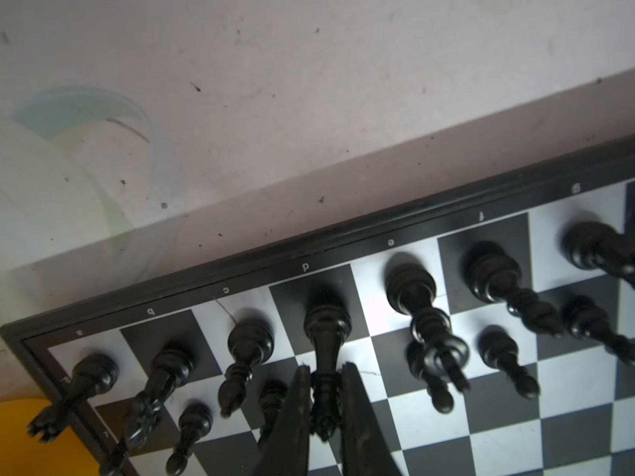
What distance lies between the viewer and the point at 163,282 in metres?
0.11

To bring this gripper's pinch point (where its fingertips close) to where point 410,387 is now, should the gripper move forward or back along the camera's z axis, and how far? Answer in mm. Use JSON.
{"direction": "forward", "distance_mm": 34}

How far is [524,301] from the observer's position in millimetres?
86

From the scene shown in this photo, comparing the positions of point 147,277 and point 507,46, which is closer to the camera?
point 507,46

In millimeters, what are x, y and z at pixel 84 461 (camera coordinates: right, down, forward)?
(-122, 109, 148)

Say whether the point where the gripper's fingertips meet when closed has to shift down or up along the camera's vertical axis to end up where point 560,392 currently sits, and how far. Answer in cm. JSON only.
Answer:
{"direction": "down", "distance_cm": 2.3}

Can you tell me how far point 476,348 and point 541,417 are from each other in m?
0.06

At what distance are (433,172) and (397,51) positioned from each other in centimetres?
4.8

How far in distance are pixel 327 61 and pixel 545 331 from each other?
115mm

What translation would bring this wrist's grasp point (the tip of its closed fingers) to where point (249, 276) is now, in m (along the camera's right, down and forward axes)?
(-0.031, -0.033, 0.017)

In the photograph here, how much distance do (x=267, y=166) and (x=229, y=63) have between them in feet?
0.13

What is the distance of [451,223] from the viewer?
102mm

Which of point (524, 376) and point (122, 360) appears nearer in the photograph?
point (524, 376)

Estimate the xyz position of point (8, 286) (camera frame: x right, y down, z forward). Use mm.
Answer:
(-157, 23, 143)

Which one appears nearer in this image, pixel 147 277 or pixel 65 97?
pixel 65 97

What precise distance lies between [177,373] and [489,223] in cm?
14.2

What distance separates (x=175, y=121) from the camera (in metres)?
0.11

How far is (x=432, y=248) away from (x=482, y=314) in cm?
3.9

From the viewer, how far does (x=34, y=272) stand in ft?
0.46

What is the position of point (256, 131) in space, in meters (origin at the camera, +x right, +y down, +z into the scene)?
(-0.026, -0.042, 0.114)

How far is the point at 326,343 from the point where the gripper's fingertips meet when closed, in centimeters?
1.3

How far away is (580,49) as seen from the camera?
99 millimetres

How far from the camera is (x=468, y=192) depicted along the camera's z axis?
0.10m

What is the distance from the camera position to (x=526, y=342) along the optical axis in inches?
4.71

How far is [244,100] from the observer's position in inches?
4.33
